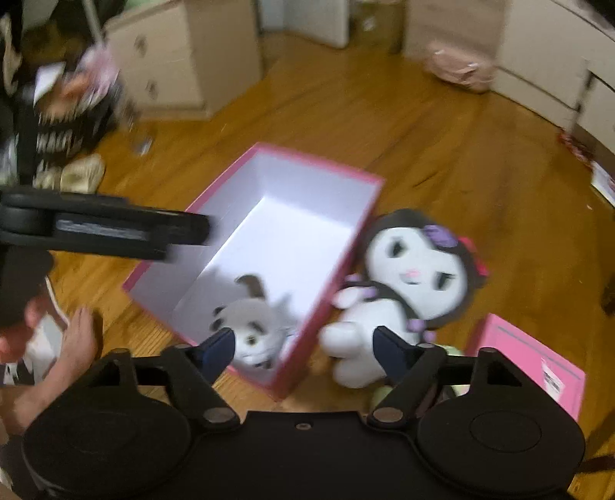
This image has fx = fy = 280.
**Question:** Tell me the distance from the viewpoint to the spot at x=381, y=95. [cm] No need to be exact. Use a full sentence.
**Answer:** The estimated depth of the spot at x=381, y=95 from the camera is 71 centimeters.

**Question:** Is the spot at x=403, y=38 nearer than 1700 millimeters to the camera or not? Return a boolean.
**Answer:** True

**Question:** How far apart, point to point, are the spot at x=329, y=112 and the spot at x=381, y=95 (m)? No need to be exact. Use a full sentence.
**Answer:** The direct distance between the spot at x=329, y=112 and the spot at x=381, y=95 works out to 0.21 meters.

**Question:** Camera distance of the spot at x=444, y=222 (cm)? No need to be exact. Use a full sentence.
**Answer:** The distance between the lens and the spot at x=444, y=222 is 44 centimeters.

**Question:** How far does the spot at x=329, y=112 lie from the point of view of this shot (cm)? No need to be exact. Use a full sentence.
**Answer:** The spot at x=329, y=112 sits 65 centimeters from the camera.

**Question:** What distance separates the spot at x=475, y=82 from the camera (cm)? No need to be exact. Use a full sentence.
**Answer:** The distance between the lens and the spot at x=475, y=82 is 74 centimeters.

